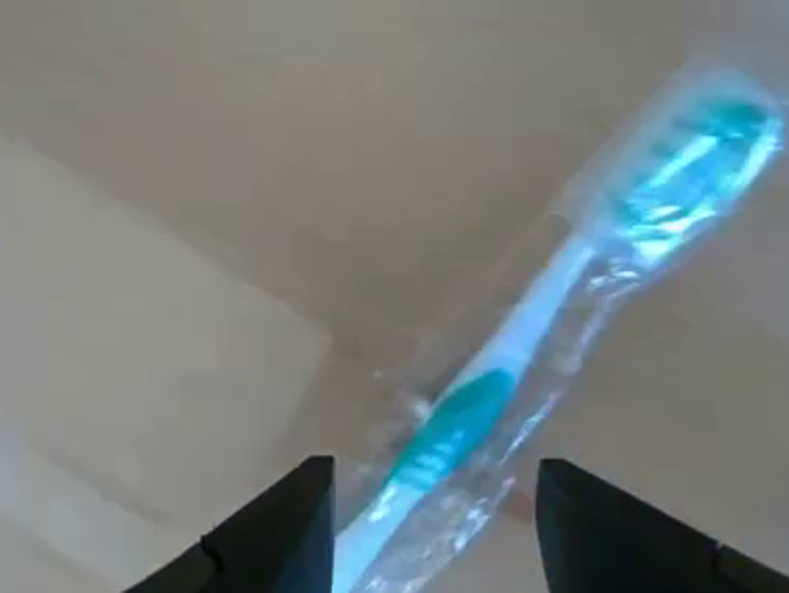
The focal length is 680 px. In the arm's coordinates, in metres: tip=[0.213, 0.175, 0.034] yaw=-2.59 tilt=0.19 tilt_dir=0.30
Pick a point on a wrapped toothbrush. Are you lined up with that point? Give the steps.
Wrapped toothbrush: pixel (552, 314)
Going straight down, the gripper lands at: (462, 396)
Offset right in the picture ≈ 0.017 m
Offset up in the picture ≈ 0.019 m
Picture right, in the arm's axes = (cos(yaw), sin(yaw)) = (cos(-2.59), sin(-2.59)) = (-0.852, -0.524)
Picture up, in the arm's axes = (-sin(yaw), cos(yaw)) = (0.524, -0.852)
Move = offset right * picture right + offset up * picture up = 0.017 * (-0.852, -0.524) + 0.019 * (0.524, -0.852) = (-0.005, -0.025) m
Target = tip + move = (0.213, 0.175) + (-0.005, -0.025) = (0.208, 0.150) m
Length of the move = sqrt((-0.005)^2 + (-0.025)^2) = 0.025 m
Lined up (within 0.02 m)? 0.025 >= 0.02, so no
